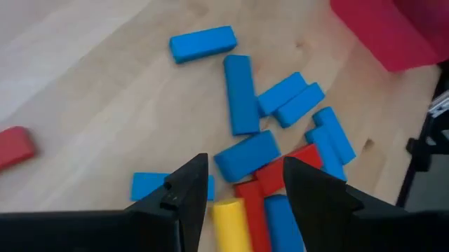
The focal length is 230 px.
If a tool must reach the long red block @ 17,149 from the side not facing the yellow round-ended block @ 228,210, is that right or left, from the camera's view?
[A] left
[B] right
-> A
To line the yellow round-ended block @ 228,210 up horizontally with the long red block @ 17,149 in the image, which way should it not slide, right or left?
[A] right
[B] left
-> A
